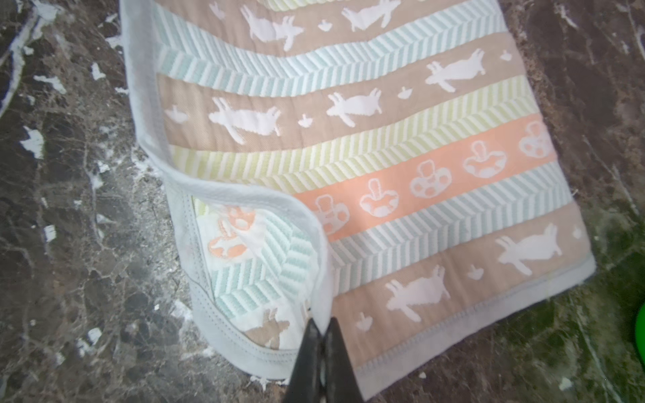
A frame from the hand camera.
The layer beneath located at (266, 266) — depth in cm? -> 13.7 centimeters
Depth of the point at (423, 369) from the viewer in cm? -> 16.0 centimeters
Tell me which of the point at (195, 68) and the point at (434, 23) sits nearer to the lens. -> The point at (195, 68)
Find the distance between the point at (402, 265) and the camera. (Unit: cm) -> 15.4 centimeters
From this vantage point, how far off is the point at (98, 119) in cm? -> 14.8 centimeters
